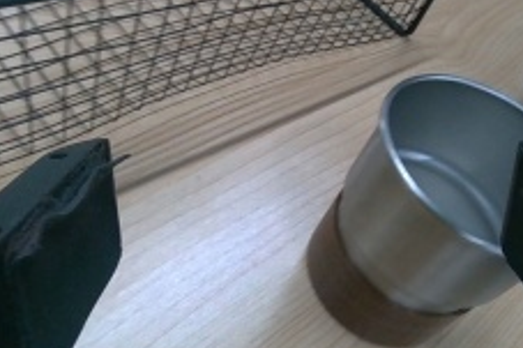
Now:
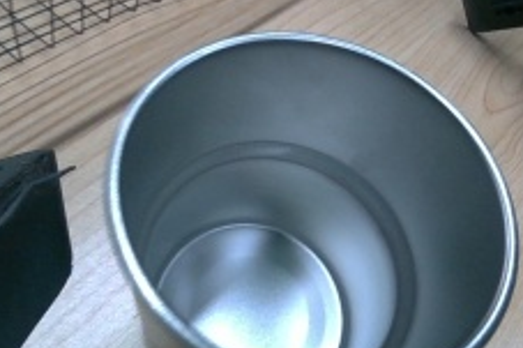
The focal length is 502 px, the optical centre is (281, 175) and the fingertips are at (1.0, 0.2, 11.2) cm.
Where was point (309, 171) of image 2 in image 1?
[442, 172]
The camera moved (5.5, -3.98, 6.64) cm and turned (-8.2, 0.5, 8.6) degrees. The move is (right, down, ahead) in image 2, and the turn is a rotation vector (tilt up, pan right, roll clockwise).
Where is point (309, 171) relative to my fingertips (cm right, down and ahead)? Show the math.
Match in image 1: (442, 172)
Lens distortion: small
Corrected for the turn = (442, 172) rotated by (8.2, -0.5, -8.6) degrees = (432, 76)
Parallax in x = 432 - 309 = 123 px
Pixels from centre = 432 - 281 = 151 px
Depth = (focal length * move right - pixels from centre * move ahead) / parallax = (502 * 5.5 - 151 * 6.64) / 123 = (2761 - 1002.64) / 123 = 1758.36 / 123 = 14.3 cm
Right of the camera = (x - centre x) * depth / focal length = (309 - 281) * 14.3 / 502 = 0.8 cm
Down from the camera = (y - centre y) * depth / focal length = (171 - 175) * 14.3 / 502 = -0.1 cm
From the fingertips = (right, down, depth) - fingertips = (0.8, -0.1, 14.3) - (1.0, 0.2, 11.2) = (-0.2, -0.3, 3.1) cm
Is that point where the fingertips would close? no
